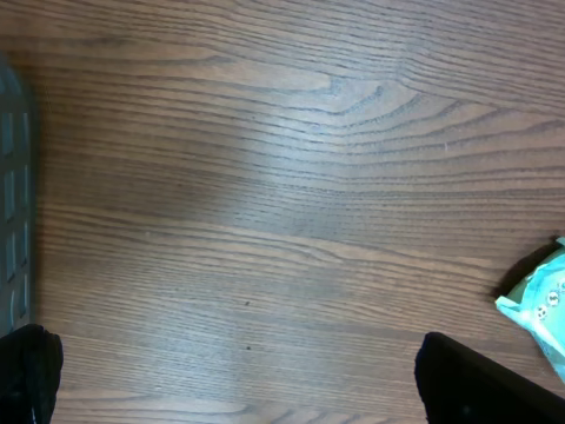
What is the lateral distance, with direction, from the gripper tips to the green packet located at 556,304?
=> right 25.7 centimetres
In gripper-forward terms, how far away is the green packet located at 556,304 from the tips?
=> 16.9 centimetres
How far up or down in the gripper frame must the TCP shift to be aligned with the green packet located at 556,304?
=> down 12.6 centimetres
